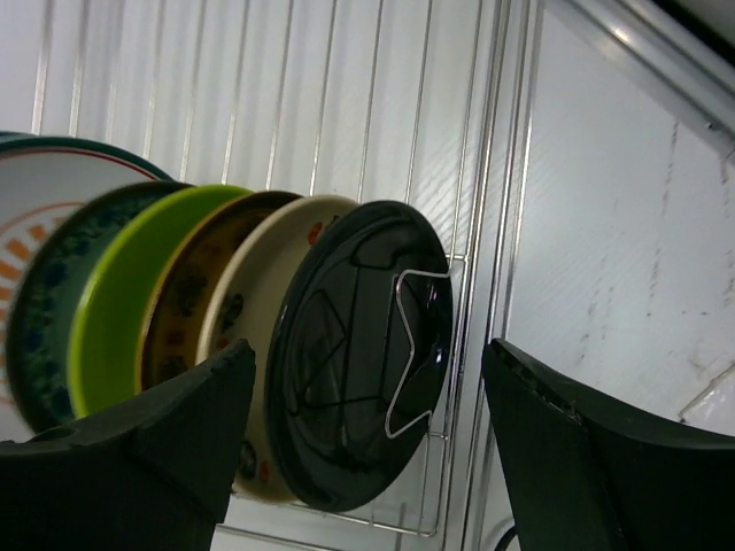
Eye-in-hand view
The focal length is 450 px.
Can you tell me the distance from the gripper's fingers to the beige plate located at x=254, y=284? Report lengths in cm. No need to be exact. 6 centimeters
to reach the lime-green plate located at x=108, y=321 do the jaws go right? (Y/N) N
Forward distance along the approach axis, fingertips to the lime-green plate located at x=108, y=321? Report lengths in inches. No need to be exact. 1 inch
